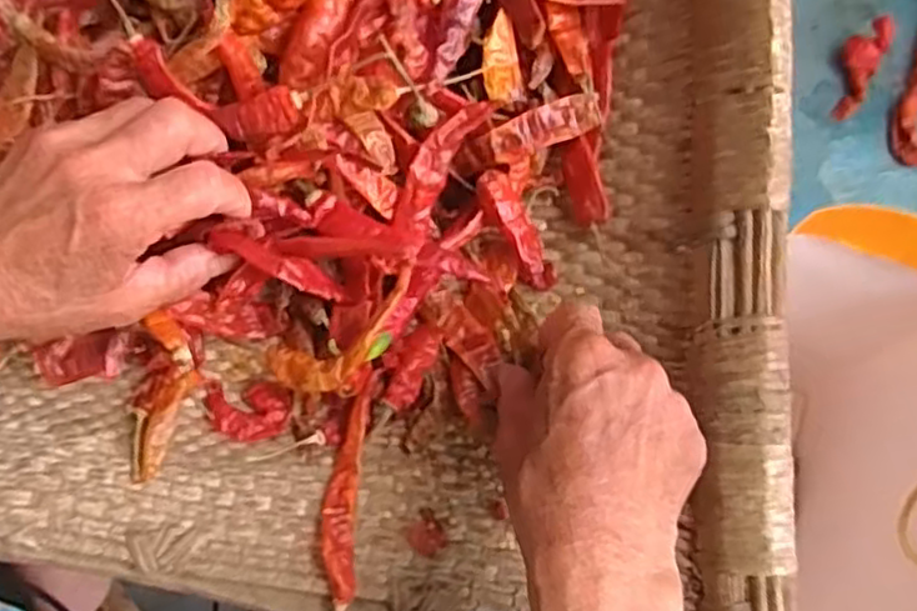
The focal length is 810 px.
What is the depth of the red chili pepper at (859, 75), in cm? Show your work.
Opposite edges: (885, 15), (834, 120)
Actual size ≈ 12.1 cm
Apparent size = sqrt((885 - 834)^2 + (120 - 15)^2) = 117 px
Distance = focal length * actual size / apparent size = 810 * 12.1 / 117 = 83.8 cm
